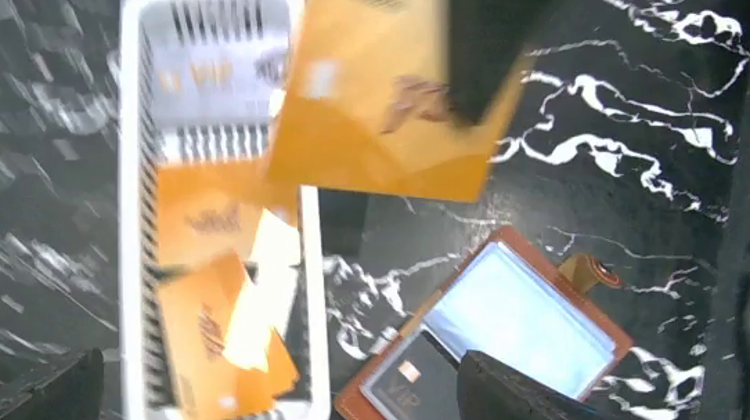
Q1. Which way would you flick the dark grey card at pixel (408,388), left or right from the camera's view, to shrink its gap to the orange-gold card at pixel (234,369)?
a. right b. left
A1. b

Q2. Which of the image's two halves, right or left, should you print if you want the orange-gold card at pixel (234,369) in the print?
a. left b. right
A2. a

